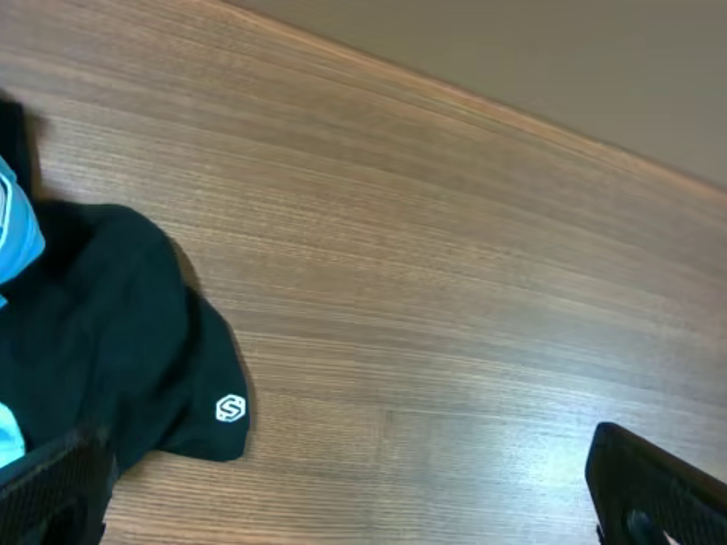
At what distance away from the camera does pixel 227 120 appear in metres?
0.362

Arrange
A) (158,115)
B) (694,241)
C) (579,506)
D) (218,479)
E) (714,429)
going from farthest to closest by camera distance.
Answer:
(694,241) > (714,429) > (579,506) > (158,115) > (218,479)

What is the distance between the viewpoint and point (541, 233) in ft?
1.443

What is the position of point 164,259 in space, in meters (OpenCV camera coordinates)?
(-0.123, -0.008, 0.299)

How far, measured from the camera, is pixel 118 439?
0.269m

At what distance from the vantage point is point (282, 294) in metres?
0.351

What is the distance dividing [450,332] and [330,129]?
18.7cm

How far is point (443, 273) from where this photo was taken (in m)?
0.399

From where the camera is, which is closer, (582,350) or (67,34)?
(67,34)

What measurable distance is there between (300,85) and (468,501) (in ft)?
1.136

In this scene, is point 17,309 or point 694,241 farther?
point 694,241

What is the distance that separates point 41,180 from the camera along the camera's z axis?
31.2 cm

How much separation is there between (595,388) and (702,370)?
132 mm

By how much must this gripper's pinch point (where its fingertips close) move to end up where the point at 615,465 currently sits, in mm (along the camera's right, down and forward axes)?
(47, 0, -8)

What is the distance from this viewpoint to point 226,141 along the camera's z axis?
359 millimetres

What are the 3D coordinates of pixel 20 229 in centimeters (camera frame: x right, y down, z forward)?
(-17.0, -2.1, 23.8)

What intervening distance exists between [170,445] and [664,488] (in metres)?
0.286

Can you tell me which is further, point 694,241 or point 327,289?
point 694,241

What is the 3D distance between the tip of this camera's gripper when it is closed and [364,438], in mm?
270

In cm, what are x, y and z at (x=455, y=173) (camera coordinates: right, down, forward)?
(7.8, -8.5, 42.1)

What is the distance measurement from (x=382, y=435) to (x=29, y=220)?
10.19 inches

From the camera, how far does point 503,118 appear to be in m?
0.450

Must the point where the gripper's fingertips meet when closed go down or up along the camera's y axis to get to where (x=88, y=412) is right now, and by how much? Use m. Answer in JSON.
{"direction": "down", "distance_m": 0.043}

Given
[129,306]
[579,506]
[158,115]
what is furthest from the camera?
[579,506]

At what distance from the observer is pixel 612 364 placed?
1.442ft

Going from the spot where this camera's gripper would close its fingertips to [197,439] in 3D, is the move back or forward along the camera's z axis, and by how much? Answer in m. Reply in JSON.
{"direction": "forward", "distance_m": 0.204}

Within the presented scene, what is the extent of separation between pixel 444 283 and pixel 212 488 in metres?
0.224
